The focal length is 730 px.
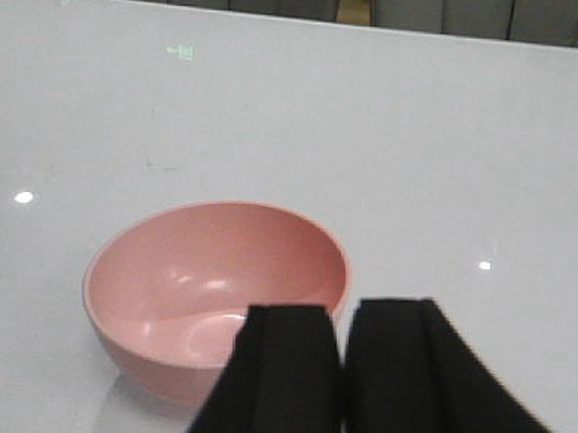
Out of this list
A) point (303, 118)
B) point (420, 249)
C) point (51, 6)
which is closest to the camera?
point (420, 249)

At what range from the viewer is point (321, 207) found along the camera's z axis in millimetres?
536

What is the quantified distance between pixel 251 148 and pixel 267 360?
0.52m

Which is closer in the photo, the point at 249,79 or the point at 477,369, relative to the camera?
the point at 477,369

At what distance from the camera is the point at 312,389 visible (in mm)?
89

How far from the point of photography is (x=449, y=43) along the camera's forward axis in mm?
832

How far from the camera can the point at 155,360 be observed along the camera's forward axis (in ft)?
1.06

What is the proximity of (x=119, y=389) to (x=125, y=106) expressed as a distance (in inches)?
13.67

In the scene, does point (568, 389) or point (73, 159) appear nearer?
point (568, 389)

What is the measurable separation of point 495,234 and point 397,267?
8.4cm

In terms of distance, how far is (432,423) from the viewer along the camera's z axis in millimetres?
83

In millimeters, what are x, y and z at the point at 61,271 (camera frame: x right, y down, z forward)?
(-141, 34, 471)

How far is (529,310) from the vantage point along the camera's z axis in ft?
1.46

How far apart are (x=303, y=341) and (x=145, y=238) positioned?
32.9cm

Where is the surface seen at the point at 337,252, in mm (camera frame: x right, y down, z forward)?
(26, 19, 389)

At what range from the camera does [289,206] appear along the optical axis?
537mm

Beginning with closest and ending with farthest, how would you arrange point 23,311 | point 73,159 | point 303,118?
point 23,311 < point 73,159 < point 303,118

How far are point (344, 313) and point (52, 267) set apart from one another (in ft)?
0.61

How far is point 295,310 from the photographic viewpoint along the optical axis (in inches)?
4.25

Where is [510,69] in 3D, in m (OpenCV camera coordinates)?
(0.238, -0.158, 0.769)

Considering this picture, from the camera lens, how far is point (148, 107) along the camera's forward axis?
2.210ft

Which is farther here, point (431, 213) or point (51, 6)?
point (51, 6)

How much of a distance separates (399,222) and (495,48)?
390mm
